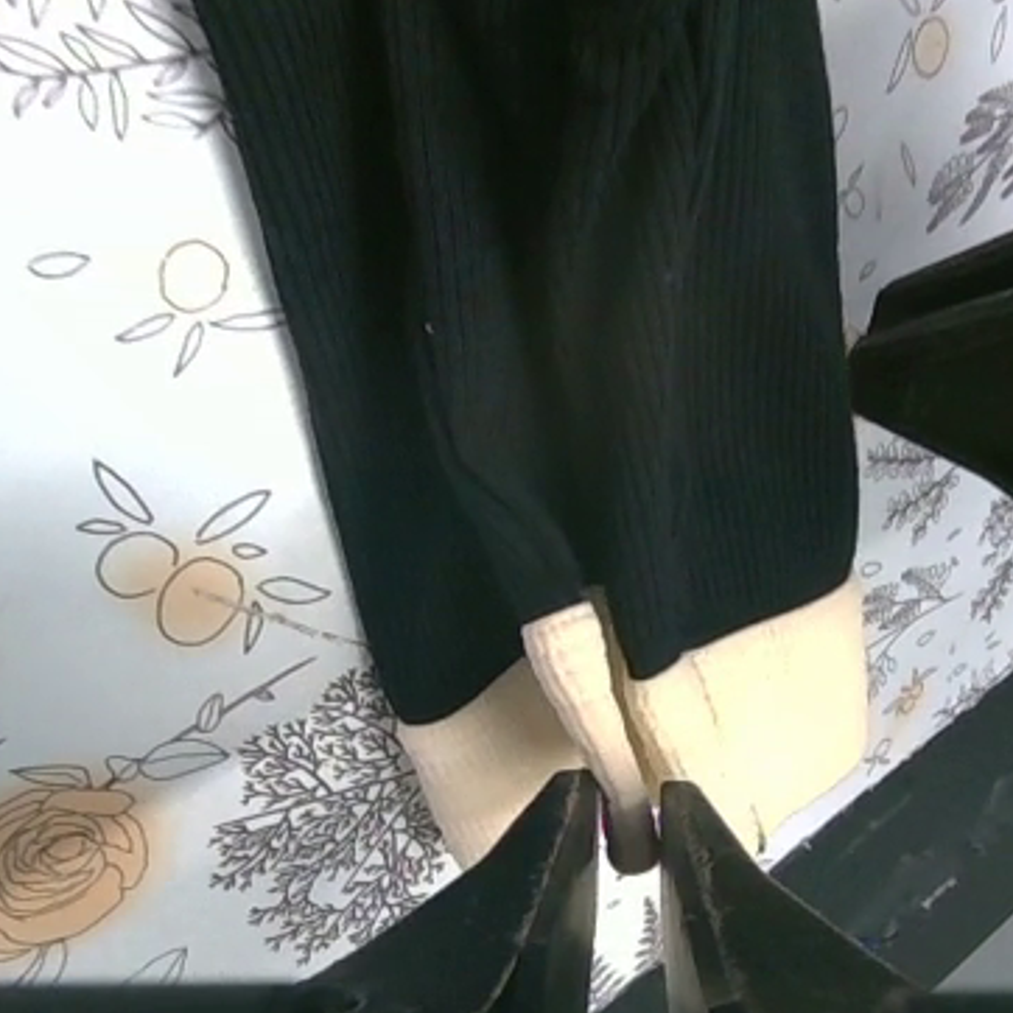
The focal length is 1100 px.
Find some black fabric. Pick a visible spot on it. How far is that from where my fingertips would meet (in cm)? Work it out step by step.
Where the fingertips would meet: pixel (625, 800), depth ≈ 14.9 cm
Black fabric: pixel (549, 211), depth ≈ 12.9 cm
Forward = object depth − fingertip depth = 12.9 − 14.9 = -2.0 cm
Right of the fingertips ≈ -0.9 cm
Down from the fingertips ≈ -7.2 cm
Distance = √(forward² + right² + down²) = √((-2.0)² + (-0.9)² + (-7.2)²) = 7.5 cm
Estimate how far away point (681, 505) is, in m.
0.15
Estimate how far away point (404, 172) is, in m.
0.13
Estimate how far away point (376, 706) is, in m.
0.17
